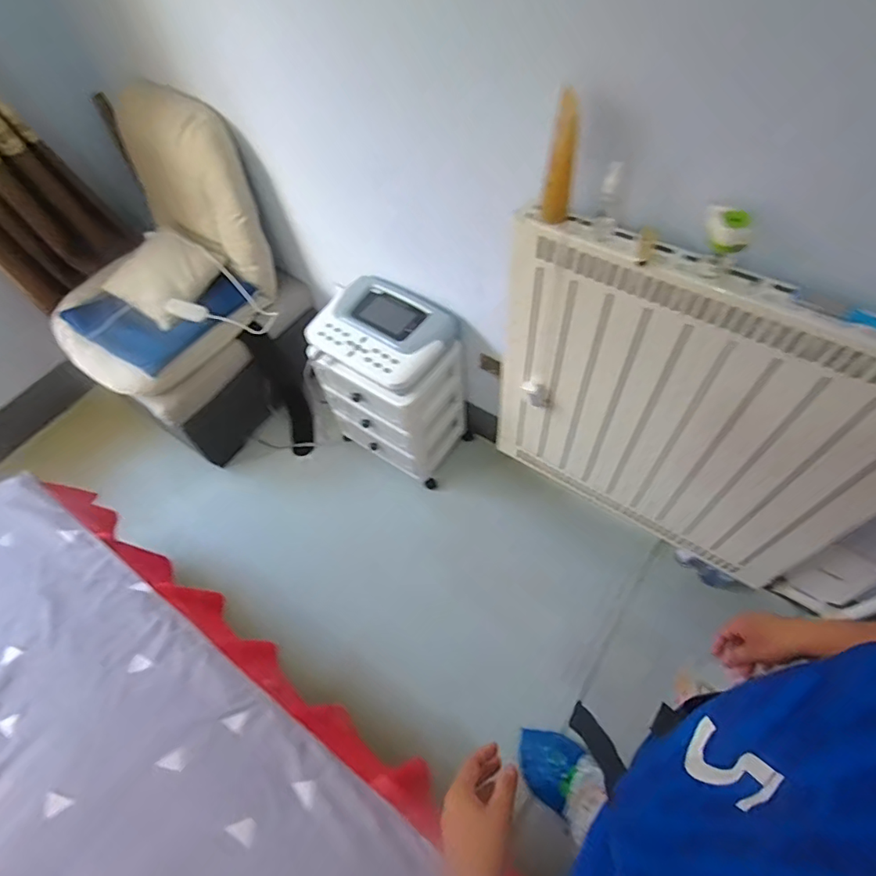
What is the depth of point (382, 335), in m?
1.237
